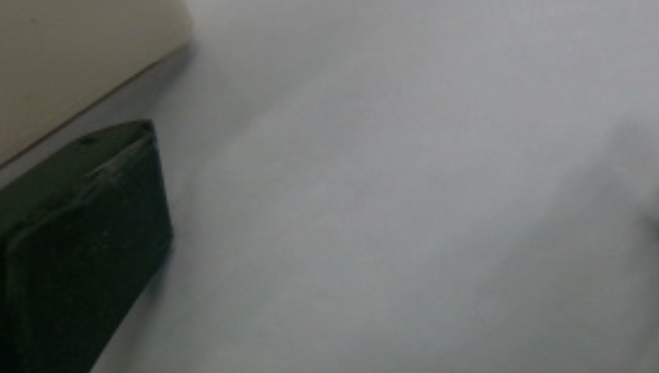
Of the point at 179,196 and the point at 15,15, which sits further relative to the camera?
the point at 179,196

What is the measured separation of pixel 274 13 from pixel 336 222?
5.1cm

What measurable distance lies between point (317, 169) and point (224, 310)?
0.099ft

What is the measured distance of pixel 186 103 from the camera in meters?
0.108

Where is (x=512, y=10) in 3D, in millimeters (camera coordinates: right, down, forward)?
(42, -40, 112)

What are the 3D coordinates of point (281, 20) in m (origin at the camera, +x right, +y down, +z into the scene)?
(-0.010, -0.037, 0.114)

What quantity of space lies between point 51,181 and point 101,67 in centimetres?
3.9

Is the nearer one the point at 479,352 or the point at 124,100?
the point at 479,352

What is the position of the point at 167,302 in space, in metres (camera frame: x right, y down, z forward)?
(-0.028, 0.020, 0.094)

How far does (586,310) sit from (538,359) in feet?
0.041

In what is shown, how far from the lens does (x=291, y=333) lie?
0.091 meters

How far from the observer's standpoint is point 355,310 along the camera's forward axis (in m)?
0.092

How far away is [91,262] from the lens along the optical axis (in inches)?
2.67

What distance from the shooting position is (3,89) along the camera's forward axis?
8.9 centimetres

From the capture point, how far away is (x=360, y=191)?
0.325 feet

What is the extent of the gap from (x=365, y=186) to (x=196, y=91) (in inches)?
1.60

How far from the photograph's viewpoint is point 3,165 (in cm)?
10.1

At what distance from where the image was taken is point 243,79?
0.109 m

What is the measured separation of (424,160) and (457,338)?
3.4cm

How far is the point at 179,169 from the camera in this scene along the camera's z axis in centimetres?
10.3
